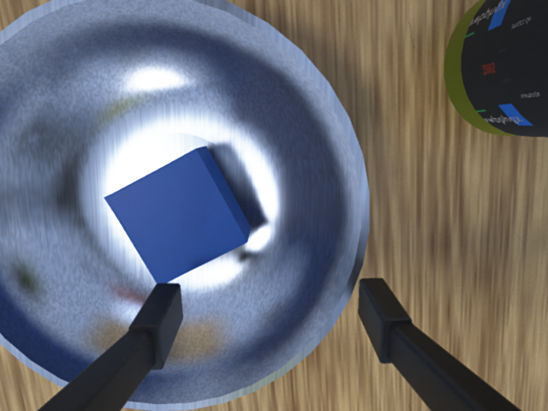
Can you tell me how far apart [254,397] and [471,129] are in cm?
16.4

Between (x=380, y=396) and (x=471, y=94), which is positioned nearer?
(x=471, y=94)

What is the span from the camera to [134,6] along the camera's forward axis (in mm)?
123

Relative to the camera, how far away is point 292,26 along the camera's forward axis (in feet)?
0.52

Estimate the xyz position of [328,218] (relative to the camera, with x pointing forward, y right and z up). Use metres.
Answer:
(0.150, 0.022, -0.005)

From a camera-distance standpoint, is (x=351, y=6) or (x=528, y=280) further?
(x=528, y=280)

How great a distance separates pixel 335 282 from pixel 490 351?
0.10 meters

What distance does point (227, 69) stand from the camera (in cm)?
14.5

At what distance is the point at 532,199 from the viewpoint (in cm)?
17.2

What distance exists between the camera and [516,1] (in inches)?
4.53

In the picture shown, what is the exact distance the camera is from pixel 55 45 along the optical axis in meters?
0.13

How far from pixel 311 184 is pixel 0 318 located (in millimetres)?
127

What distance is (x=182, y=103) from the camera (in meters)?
0.16

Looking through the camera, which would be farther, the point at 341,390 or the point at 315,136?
the point at 341,390

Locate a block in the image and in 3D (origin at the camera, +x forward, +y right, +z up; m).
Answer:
(181, 216), at (0.145, -0.036, -0.004)

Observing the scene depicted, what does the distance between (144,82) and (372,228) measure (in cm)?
11.6

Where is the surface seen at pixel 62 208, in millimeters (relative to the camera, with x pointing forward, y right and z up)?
(162, -91, -1)

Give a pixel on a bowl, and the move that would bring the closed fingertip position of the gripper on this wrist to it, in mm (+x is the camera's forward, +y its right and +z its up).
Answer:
[131, 119], offset (26, -59, 69)

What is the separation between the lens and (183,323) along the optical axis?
0.553ft
